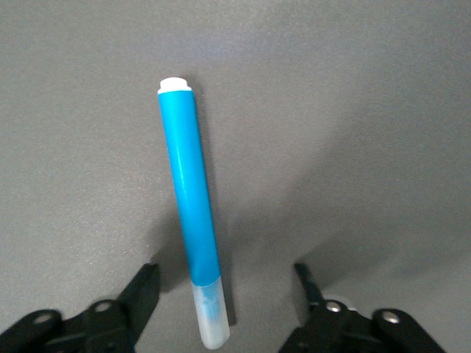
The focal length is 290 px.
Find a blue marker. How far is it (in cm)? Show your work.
Position in the image: (175, 95)
Endpoints: (179, 215), (210, 210)
Apparent span = √((210 − 179)² + (215 − 210)²) = 31 px
Physical span ≈ 1.4 cm
Depth = focal length × physical span ÷ apparent span = 290 × 1.4 ÷ 31 = 13.1 cm
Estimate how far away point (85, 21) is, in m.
0.132
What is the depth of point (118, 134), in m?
0.141
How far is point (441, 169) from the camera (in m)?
0.137
